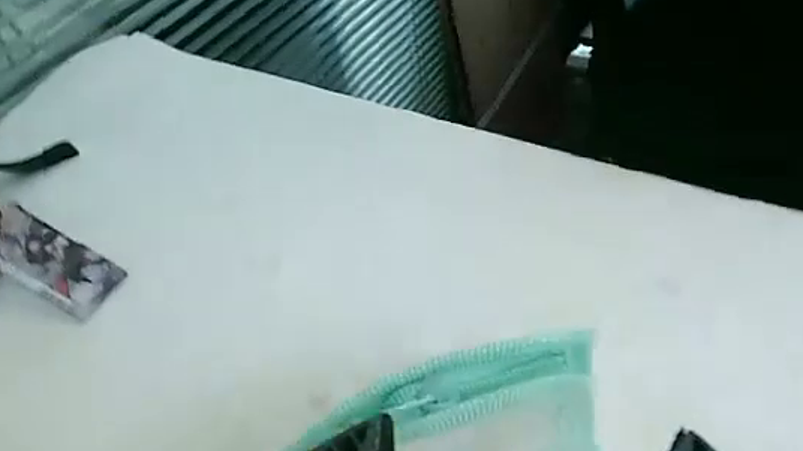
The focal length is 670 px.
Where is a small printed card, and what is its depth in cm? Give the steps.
Position in the image: (45, 258)
Edges: (27, 287), (61, 232)
Span in the image = sqrt((61 - 27)^2 + (287 - 232)^2) = 65 px
Actual span ≈ 4.7 cm
Depth = focal length * actual span / span in the image = 670 * 4.7 / 65 = 48.4 cm
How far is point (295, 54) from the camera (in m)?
1.020
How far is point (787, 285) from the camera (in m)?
0.468
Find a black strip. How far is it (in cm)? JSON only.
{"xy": [56, 155], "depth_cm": 61.2}
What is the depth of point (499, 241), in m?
0.519
